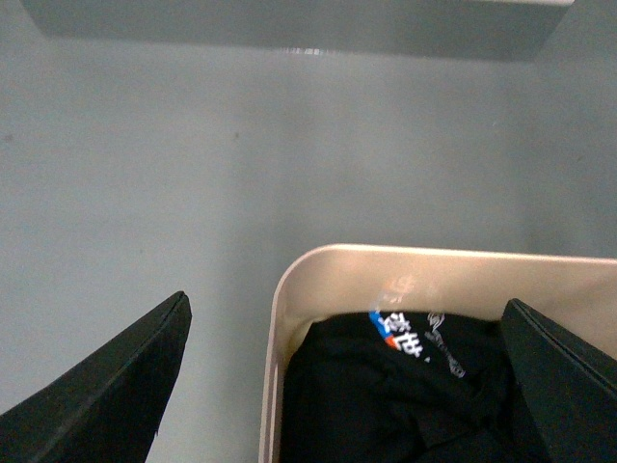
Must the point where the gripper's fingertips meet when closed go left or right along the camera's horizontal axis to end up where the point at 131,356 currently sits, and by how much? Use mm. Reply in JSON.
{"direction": "left", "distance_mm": 45}

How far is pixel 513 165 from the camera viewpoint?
25.19 inches

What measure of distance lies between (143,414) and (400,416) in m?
0.37

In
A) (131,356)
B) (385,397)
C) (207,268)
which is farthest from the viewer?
(207,268)

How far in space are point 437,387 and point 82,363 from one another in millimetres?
399

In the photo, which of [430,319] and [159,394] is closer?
[159,394]

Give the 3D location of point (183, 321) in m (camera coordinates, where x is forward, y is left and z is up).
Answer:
(0.098, 0.032, -0.022)

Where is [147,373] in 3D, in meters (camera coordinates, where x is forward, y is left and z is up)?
(0.080, 0.033, -0.028)

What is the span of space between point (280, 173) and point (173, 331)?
0.53m

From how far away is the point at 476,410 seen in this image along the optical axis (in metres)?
0.40

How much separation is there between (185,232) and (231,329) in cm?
15.9

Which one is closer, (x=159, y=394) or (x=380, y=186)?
(x=159, y=394)

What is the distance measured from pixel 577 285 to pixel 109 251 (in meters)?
0.55

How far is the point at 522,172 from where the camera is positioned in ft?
2.08

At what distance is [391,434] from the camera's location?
0.39 meters

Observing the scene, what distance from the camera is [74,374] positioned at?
0.228 ft

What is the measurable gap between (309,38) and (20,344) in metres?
0.63

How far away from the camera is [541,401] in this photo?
0.286 ft

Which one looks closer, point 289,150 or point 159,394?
point 159,394

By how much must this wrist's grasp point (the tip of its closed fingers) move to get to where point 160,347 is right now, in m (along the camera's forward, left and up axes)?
(-0.018, 0.043, -0.006)

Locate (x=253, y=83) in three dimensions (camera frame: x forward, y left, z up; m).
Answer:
(0.688, 0.098, 0.276)

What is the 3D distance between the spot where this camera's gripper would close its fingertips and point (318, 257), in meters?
0.19

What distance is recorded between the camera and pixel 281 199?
1.911 feet

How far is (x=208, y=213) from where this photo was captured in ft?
1.85

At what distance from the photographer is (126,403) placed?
2.88 inches

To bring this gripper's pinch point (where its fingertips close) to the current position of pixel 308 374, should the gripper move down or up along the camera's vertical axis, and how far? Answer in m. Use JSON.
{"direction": "down", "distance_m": 0.128}

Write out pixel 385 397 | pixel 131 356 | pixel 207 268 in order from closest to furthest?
pixel 131 356 → pixel 385 397 → pixel 207 268
